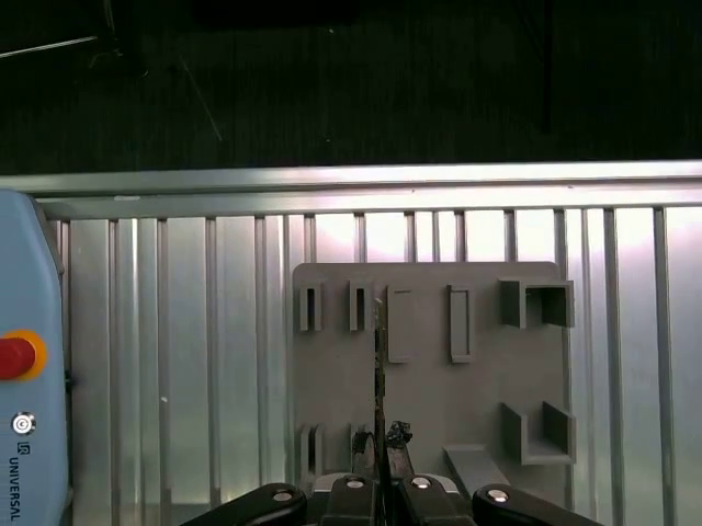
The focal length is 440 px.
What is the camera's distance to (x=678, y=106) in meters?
1.125

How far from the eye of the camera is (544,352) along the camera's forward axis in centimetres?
33.5

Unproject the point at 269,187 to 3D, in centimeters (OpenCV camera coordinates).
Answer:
(-6.4, -6.4, 34.6)

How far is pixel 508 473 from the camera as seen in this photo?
33.3cm

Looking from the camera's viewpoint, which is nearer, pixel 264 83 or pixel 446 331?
pixel 446 331

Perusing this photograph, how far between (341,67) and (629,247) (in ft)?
3.190

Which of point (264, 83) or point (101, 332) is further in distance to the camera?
point (264, 83)

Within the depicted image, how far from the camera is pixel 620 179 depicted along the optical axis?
342mm

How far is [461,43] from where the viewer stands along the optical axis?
113.4cm

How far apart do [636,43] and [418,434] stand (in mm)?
1289

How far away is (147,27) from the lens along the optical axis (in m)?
1.142

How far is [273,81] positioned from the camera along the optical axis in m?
1.133

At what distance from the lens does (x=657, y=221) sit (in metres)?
0.343

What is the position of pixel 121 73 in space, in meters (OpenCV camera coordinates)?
(-0.604, -0.516, 1.138)

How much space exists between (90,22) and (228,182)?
41.64 inches

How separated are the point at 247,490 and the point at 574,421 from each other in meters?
0.248

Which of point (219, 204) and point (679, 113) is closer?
point (219, 204)

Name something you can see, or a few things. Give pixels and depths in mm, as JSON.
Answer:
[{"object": "ribbed metal table", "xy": [174, 329], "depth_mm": 343}, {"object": "flat grey plastic plate", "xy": [482, 384], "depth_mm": 334}]
